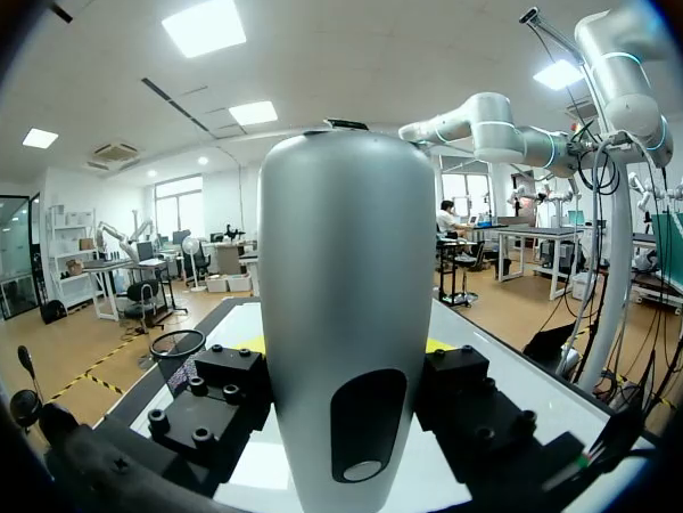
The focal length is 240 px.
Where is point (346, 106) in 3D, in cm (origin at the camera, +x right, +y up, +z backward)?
(6.7, 212.9, -295.5)

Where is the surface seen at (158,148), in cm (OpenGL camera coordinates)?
(-329.8, 187.7, -306.3)

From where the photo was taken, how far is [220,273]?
3.94 meters

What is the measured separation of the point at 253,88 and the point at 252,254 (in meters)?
1.96

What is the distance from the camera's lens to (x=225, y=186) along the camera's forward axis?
4.94 m

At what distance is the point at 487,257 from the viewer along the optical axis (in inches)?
141.89

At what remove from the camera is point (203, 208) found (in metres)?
4.93

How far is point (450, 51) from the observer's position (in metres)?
1.54

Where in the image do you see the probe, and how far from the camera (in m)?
[346, 323], 0.062 m

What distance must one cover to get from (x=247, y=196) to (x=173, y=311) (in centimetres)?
322.0

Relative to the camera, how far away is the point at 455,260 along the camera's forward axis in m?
2.63

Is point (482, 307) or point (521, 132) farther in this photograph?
point (482, 307)

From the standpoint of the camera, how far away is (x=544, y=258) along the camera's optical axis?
2.71 meters

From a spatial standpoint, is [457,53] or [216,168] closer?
[457,53]

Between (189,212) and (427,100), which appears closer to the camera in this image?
(427,100)

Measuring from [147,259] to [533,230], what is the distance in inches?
191.69

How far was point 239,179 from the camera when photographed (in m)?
4.95

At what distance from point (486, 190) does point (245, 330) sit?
5.70 meters
